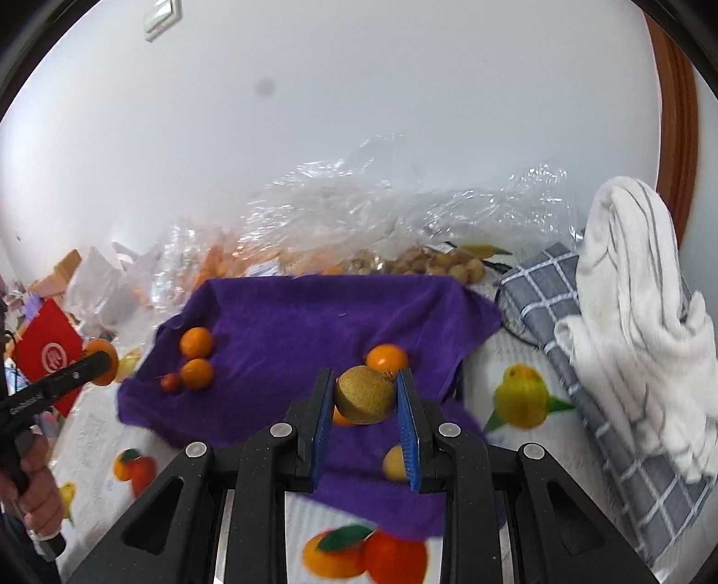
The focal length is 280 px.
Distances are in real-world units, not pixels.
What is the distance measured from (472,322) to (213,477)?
230 millimetres

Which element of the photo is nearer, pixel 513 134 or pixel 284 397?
pixel 284 397

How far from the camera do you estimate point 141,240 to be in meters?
0.513

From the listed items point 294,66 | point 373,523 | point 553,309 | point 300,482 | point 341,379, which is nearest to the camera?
point 300,482

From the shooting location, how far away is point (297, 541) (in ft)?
0.434

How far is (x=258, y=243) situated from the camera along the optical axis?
354mm

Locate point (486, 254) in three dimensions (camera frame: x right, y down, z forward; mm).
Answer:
(170, -51, 347)

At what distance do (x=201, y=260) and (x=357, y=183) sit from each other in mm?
250

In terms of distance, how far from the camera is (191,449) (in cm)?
6.1

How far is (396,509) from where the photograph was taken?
0.125 m

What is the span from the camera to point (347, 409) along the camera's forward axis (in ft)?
0.334

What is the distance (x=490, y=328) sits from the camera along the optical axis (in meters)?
0.250

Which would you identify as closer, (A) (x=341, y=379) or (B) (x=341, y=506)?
(A) (x=341, y=379)

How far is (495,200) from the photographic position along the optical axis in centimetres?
22.7

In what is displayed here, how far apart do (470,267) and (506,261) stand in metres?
0.074

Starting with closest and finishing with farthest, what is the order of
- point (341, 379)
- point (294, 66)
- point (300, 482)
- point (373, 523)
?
point (300, 482) → point (341, 379) → point (373, 523) → point (294, 66)

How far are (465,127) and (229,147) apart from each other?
338 mm

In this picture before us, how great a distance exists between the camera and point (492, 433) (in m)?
0.174

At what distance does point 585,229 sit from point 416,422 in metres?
0.300

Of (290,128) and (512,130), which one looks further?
(290,128)

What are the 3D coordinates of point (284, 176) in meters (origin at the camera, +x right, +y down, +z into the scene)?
(-0.099, -0.153, 0.342)

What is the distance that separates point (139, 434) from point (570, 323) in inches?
16.95

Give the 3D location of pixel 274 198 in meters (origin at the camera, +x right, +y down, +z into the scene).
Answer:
(-0.116, -0.129, 0.361)
